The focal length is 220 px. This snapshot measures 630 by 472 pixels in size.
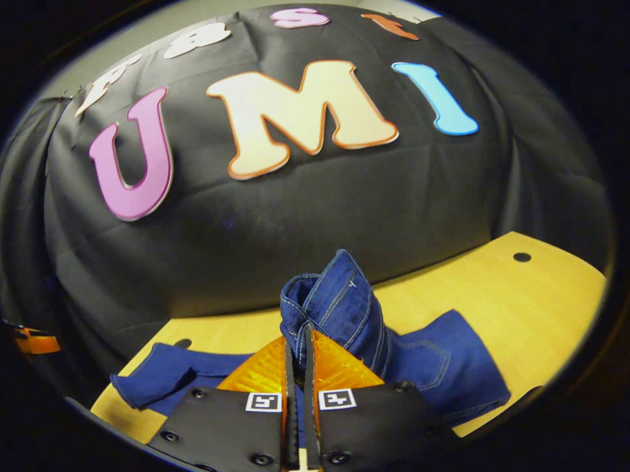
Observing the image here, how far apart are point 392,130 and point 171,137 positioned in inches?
19.40

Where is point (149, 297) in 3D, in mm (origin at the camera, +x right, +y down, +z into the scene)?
(-473, 201, 437)

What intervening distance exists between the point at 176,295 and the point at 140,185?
32.9 centimetres

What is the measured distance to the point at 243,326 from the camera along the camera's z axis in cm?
42.4

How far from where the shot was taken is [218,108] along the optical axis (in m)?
0.340

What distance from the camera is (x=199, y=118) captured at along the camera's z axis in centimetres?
33.8

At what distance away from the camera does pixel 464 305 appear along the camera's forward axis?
0.282 metres

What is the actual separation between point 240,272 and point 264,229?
0.411 ft

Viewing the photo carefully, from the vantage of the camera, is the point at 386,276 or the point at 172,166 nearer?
the point at 172,166

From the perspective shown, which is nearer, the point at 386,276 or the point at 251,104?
the point at 251,104

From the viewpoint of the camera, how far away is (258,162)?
0.372 meters

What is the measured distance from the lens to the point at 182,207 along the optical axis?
37.0 cm

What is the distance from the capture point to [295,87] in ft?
1.163

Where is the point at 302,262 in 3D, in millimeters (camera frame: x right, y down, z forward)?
(-27, 64, 441)

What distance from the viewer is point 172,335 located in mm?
399

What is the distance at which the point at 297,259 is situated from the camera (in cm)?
43.8

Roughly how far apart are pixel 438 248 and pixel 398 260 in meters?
0.122

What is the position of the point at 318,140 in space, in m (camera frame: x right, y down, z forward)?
(0.010, -0.216, 0.378)

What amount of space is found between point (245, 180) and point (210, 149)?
0.112m

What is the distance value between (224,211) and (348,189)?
0.253 m
